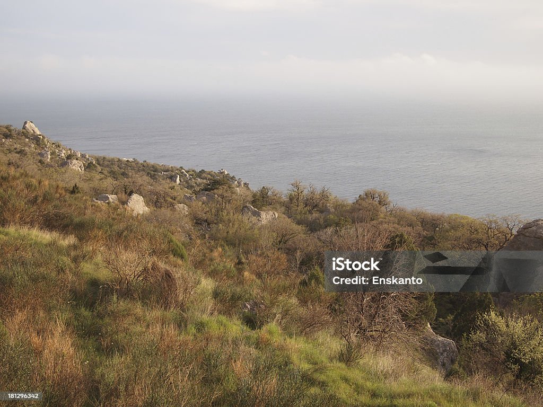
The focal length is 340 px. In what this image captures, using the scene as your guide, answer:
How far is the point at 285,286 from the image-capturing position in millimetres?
10648

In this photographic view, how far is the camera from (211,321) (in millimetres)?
6371

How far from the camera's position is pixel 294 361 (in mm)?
5703

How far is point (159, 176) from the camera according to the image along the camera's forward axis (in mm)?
50719

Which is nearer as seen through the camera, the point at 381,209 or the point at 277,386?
the point at 277,386

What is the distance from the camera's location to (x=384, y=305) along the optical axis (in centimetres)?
1238

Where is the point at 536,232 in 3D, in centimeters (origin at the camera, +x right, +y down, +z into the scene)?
(2110, 234, 2733)

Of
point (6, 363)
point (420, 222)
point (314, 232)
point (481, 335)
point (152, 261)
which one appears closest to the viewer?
point (6, 363)

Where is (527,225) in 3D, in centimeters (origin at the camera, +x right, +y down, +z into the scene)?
(2107, 181, 2819)

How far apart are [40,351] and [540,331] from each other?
15089 millimetres

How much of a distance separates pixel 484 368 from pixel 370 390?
10254 millimetres

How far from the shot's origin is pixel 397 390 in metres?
5.50

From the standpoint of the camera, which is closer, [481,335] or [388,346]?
[388,346]

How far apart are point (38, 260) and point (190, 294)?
291 cm

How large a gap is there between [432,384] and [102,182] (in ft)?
111

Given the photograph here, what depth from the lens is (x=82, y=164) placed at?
4269cm

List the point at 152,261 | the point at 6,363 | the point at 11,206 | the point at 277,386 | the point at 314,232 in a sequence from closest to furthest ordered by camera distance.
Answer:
the point at 6,363 < the point at 277,386 < the point at 152,261 < the point at 11,206 < the point at 314,232

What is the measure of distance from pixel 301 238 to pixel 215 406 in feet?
81.4

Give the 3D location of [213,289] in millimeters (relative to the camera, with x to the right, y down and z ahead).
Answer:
(-1446, 2166, 8625)

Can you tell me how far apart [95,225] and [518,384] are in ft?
46.6

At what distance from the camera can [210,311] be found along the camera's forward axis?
7.02 metres

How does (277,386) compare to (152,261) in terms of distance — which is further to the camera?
(152,261)

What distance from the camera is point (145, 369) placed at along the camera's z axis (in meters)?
3.89
